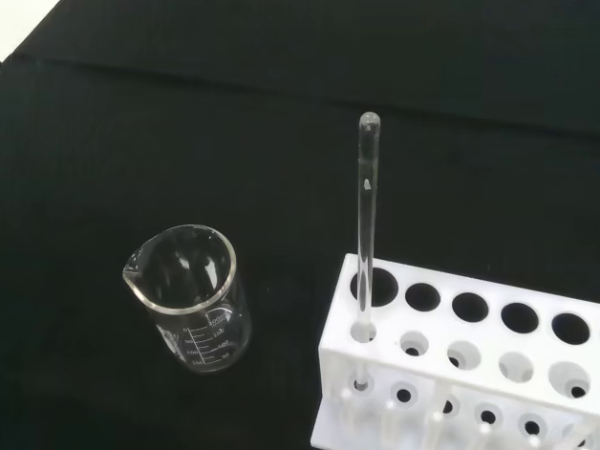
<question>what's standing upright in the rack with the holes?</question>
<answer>a clear, thin glass tube</answer>
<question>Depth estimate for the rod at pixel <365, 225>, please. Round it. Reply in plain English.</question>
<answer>Close to 28 cm.</answer>
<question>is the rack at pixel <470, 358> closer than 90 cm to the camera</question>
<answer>yes</answer>
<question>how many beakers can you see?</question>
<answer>there's one beaker.</answer>
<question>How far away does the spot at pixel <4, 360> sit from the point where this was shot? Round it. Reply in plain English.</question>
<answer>The spot at pixel <4, 360> sits about 45 cm away.</answer>
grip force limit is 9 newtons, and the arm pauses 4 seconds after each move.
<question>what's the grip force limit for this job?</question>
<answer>the grip force limit is 9 newtons.</answer>
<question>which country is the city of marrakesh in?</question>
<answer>marrakesh is in morocco.</answer>
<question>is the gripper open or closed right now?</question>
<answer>can't tell, no gripper in view</answer>
